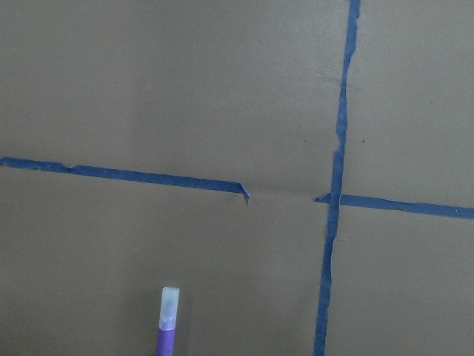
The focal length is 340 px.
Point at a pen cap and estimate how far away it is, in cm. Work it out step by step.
Pixel: (170, 294)
Edge pixels: (166, 330), (171, 287)
Apparent span = √((171 - 166)² + (330 - 287)²) = 43 px
True span ≈ 3.8 cm
Distance = focal length · true span / apparent span = 340 · 3.8 / 43 = 30.0 cm
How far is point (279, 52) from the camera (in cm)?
33.9
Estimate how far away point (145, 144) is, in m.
0.34
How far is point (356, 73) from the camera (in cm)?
33.2
